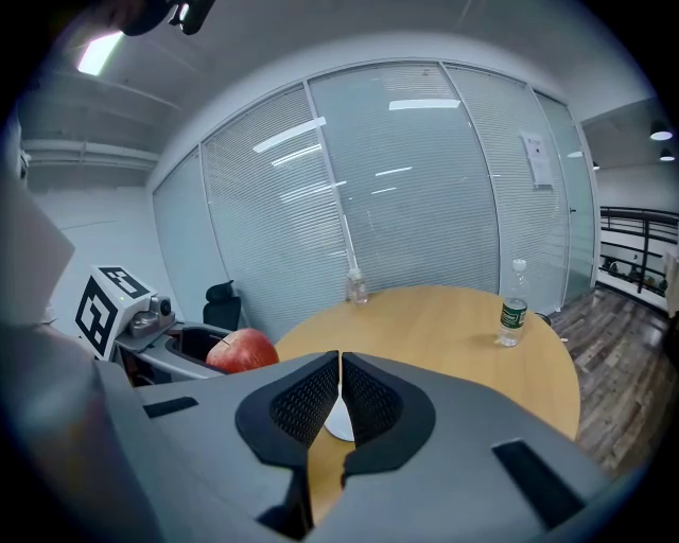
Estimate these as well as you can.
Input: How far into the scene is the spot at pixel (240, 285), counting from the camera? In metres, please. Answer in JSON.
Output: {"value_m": 1.181}
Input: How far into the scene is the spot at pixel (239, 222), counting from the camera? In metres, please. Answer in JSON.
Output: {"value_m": 1.054}
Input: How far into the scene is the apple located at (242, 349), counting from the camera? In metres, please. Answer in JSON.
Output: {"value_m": 0.125}
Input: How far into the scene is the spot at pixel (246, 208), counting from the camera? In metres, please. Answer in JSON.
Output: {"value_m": 1.022}
